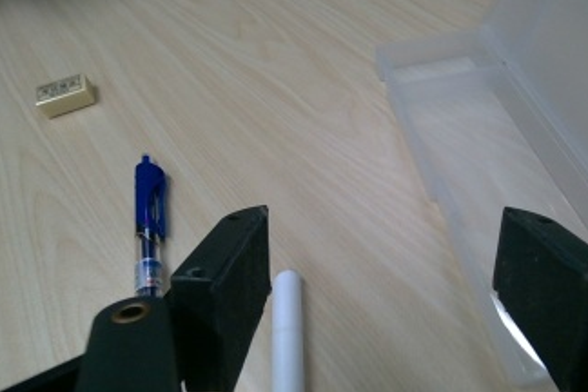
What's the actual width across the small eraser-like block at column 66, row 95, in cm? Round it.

around 2 centimeters

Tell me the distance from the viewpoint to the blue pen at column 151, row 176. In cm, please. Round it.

around 22 centimeters

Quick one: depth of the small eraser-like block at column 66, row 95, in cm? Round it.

around 26 centimeters

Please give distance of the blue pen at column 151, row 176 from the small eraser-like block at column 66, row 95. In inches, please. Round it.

around 4 inches

